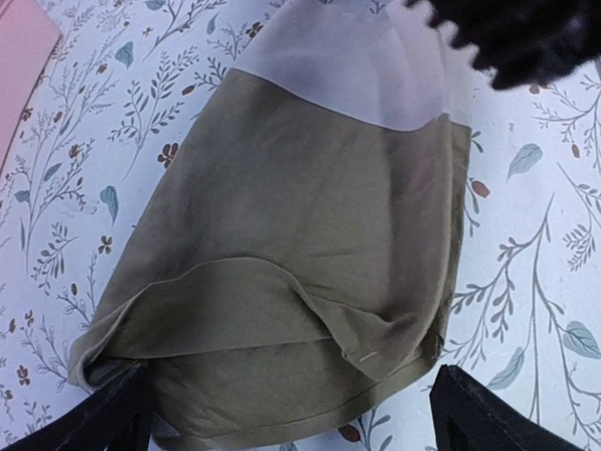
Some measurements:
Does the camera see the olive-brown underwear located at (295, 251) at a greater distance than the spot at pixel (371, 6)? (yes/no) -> no
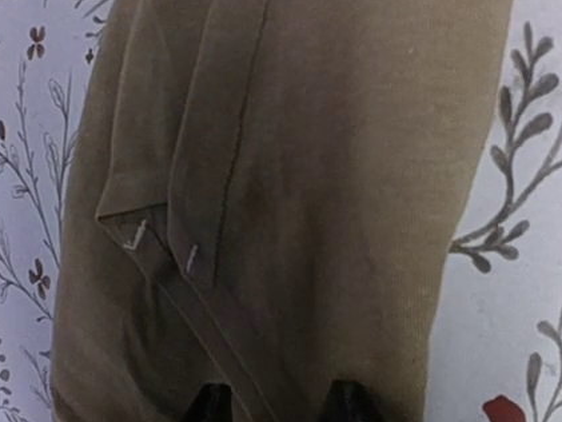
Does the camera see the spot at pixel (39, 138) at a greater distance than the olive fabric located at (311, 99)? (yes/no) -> yes
